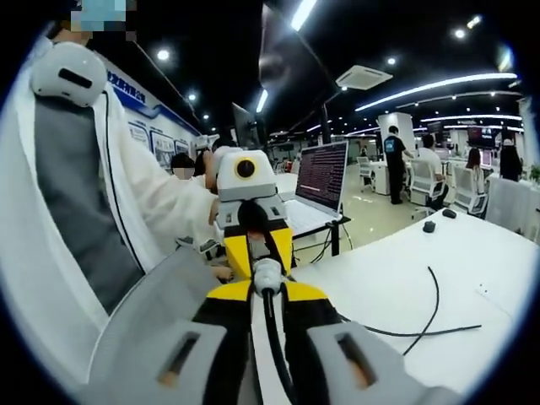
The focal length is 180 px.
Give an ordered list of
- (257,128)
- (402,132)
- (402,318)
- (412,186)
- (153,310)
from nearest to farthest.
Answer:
(153,310) → (402,318) → (257,128) → (412,186) → (402,132)

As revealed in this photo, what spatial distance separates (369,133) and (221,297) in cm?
637.5

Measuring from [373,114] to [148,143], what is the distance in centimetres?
621.9

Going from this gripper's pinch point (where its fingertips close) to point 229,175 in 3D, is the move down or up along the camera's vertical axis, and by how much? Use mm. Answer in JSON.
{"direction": "up", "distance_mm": 97}

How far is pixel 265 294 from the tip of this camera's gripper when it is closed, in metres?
0.016

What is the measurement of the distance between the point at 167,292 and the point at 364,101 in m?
5.664

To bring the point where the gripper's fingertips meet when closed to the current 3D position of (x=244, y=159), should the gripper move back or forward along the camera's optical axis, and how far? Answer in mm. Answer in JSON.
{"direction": "forward", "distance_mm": 91}

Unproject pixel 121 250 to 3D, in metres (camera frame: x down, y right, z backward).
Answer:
(0.076, -0.241, -0.204)

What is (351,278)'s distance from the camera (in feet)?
1.488

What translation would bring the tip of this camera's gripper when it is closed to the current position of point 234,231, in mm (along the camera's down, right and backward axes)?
(-34, -40, -45)

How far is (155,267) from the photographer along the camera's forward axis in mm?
241

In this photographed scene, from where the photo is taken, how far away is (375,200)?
3.452 m

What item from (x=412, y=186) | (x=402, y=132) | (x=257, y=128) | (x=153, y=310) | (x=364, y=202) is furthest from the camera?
(x=402, y=132)

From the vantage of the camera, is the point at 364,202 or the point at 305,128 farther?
the point at 305,128

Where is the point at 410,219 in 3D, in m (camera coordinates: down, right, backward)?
(0.263, 2.233, -2.183)

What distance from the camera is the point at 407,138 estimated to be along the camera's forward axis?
170.54 inches

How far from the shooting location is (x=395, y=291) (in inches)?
13.46

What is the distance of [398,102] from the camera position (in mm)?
3791

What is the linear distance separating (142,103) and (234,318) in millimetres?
2548

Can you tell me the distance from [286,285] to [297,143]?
192.69 inches

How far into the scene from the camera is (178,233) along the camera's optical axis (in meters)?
0.328

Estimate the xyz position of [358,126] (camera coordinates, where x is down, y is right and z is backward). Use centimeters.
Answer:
(-255.2, 289.9, -497.6)

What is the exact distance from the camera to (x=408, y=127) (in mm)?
4251

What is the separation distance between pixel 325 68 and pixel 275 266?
1.442 ft

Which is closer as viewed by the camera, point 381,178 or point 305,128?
point 381,178

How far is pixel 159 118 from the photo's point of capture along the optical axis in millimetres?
2026

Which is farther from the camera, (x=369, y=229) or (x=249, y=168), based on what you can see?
(x=369, y=229)
